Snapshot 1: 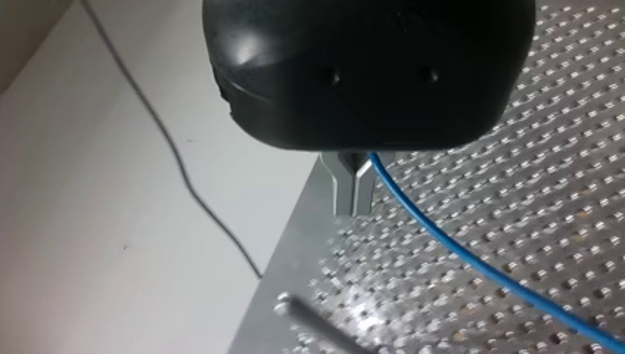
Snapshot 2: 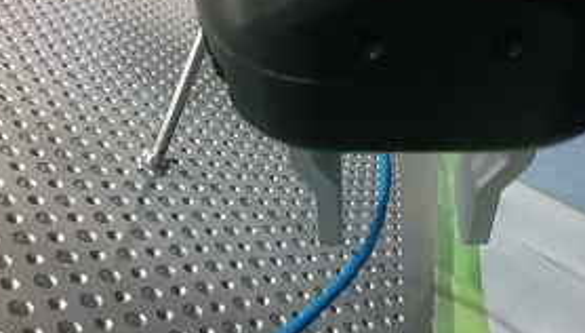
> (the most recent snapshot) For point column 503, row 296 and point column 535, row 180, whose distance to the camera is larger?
Probably point column 535, row 180.
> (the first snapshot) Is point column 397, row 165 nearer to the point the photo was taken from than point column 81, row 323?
Yep
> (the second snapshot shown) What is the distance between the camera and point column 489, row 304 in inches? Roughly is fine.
Roughly 17 inches.
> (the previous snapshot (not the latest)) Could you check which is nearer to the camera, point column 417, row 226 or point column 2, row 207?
Pretty sure it's point column 417, row 226.
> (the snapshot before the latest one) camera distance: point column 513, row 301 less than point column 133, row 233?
Yep
